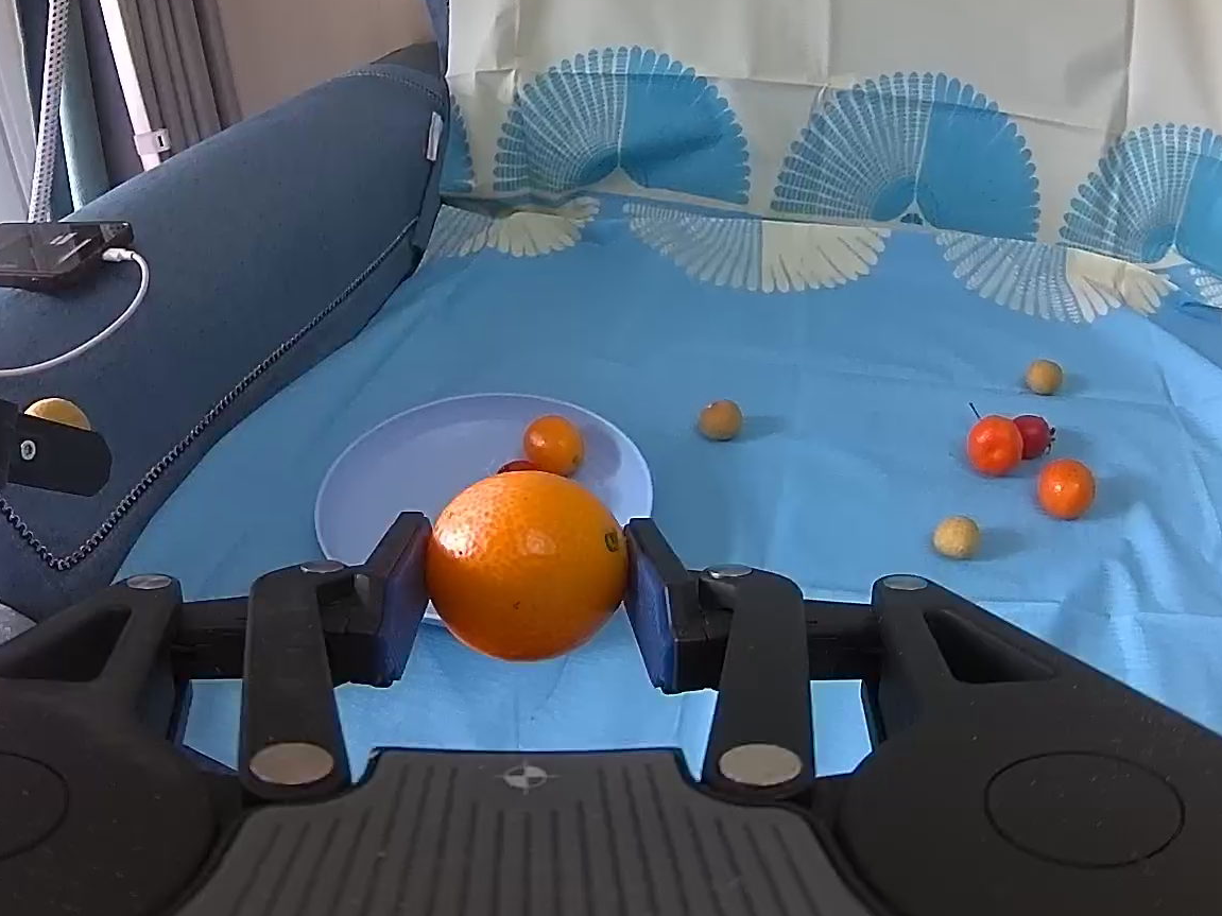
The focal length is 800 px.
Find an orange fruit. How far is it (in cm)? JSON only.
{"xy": [528, 553], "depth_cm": 11.8}
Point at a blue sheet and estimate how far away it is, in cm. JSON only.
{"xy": [1148, 597], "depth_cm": 32.9}
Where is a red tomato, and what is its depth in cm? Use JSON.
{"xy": [994, 443], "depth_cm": 43.1}
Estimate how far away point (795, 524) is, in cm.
43.4
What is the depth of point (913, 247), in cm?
66.0
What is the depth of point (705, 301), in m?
0.650
